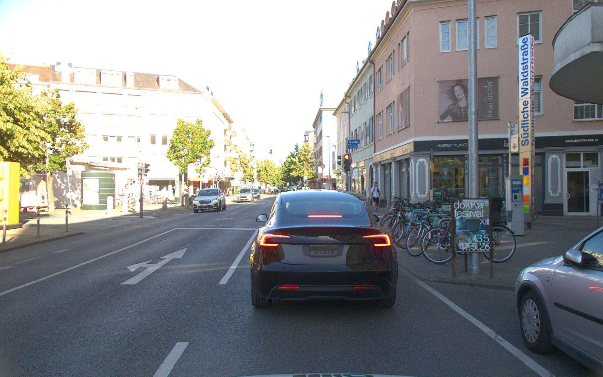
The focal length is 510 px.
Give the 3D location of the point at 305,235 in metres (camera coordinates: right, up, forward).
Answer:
(-0.01, -0.54, 5.70)

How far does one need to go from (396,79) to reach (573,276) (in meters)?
28.9

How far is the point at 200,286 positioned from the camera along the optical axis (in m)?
7.89

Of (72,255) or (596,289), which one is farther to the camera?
(72,255)

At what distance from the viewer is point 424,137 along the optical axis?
27162 millimetres

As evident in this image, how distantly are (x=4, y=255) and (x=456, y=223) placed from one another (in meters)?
11.4

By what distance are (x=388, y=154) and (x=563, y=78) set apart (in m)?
23.1

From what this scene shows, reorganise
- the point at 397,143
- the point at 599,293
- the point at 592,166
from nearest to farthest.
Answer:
the point at 599,293
the point at 592,166
the point at 397,143

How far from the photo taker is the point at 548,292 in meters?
4.54

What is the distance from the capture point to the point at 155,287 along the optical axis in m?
7.80

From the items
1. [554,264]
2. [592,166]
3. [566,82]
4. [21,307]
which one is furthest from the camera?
[592,166]

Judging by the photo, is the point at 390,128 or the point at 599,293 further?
the point at 390,128

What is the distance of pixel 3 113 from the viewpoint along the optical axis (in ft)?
65.5

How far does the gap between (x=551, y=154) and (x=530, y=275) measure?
22711mm

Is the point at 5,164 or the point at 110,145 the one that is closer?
the point at 5,164

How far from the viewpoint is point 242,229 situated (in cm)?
1801

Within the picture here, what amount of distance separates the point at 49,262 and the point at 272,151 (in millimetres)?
53865

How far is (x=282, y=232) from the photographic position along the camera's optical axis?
5694 mm

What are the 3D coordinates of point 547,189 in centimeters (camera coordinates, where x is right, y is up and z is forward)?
(1206, -21, 2533)

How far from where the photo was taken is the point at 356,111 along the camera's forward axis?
4990 centimetres

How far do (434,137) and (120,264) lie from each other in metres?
20.2

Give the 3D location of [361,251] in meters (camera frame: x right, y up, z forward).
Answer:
(0.60, -0.70, 5.62)

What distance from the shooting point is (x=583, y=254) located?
4.01m
